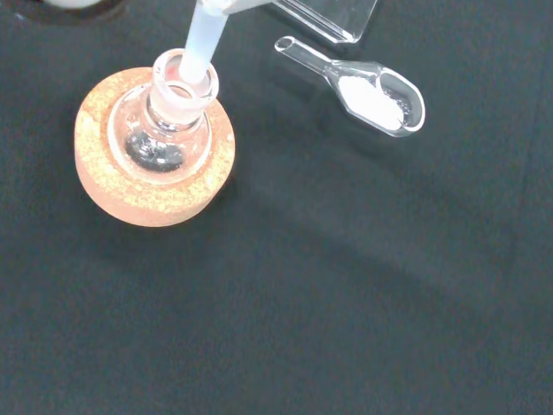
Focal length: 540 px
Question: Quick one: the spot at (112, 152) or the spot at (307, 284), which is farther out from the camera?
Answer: The spot at (307, 284) is deeper.

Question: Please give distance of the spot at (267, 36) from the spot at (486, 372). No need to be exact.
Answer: Somewhere around 0.25 metres.

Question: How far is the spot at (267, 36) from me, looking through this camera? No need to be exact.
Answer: The depth is 0.35 metres.

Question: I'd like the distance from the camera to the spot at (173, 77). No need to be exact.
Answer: Somewhere near 0.22 metres.

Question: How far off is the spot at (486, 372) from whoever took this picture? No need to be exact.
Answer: The spot at (486, 372) sits about 0.33 metres away.

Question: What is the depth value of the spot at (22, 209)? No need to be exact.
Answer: The spot at (22, 209) sits about 0.27 metres away.

